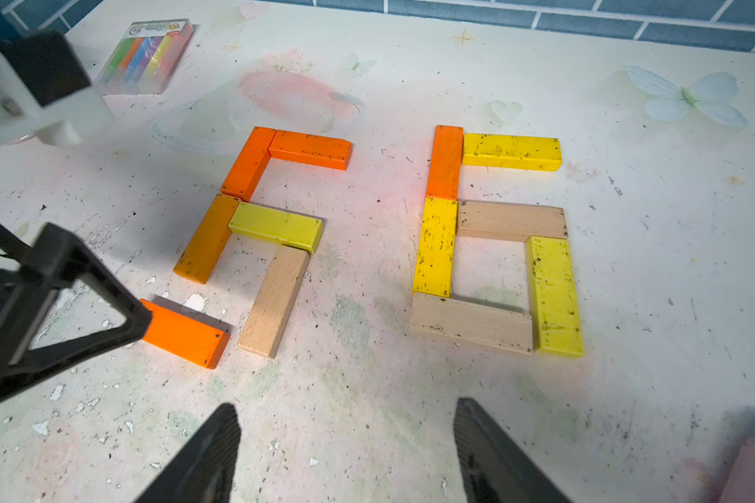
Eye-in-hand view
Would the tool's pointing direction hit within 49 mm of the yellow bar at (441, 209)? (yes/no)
no
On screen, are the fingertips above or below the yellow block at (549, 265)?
In the image, the fingertips are below the yellow block at (549, 265).
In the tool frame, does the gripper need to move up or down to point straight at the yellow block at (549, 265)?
Go down.
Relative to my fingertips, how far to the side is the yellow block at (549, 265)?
Just about 172 mm to the right.
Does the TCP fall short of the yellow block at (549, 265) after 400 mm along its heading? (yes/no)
no
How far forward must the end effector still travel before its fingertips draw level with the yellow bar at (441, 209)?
Close to 210 mm.
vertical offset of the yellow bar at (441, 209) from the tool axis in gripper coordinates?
You'd move 24 mm down.
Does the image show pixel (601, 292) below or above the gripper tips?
Pixel (601, 292) appears above the gripper tips in the image.
